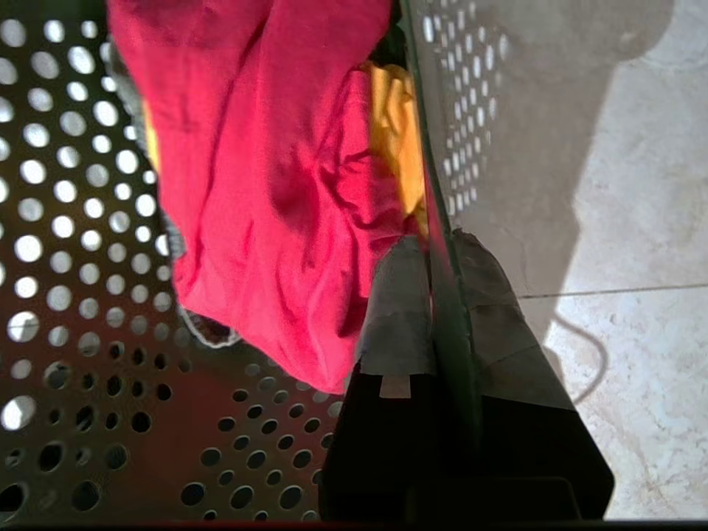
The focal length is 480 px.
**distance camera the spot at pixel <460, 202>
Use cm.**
roughly 42.6 centimeters

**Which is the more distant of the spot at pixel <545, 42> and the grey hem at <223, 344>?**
the grey hem at <223, 344>

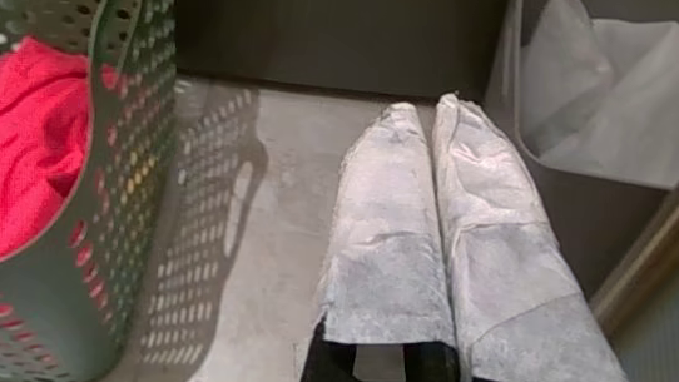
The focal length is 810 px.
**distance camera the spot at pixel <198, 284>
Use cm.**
roughly 81.2 centimeters

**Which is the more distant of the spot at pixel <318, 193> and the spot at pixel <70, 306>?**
the spot at pixel <318, 193>

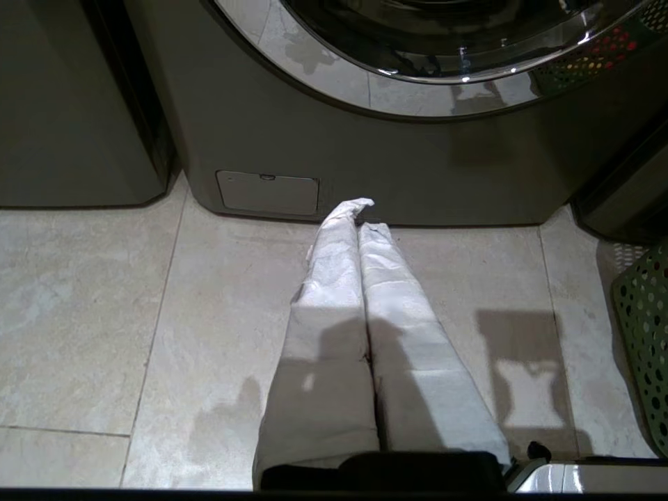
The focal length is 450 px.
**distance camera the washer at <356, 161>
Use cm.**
roughly 67.7 centimeters

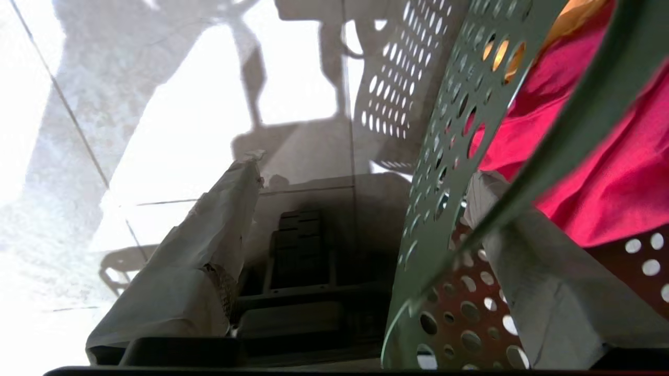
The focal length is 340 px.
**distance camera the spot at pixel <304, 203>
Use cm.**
roughly 53.5 centimeters

